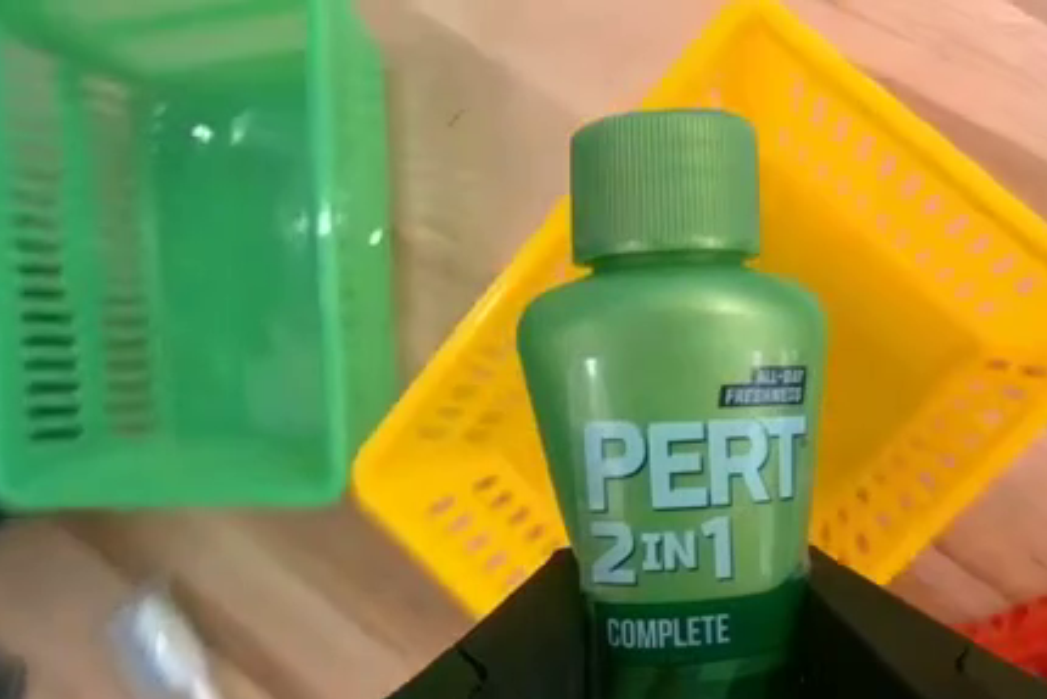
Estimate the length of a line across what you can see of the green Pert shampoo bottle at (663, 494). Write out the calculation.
True size: about 2.8 cm
Opposite edges: (558, 494), (809, 494)
Size in the image = 809 - 558 = 251 px
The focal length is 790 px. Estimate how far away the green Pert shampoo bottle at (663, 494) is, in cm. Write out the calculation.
Distance from the camera = focal length * true size / size in the image = 790 * 2.8 / 251 = 8.8 cm
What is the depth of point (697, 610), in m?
0.083
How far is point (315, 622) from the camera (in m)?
0.262
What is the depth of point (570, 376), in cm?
8.5
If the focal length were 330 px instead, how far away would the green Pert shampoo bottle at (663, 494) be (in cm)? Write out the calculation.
Distance from the camera = focal length * true size / size in the image = 330 * 2.8 / 251 = 3.7 cm
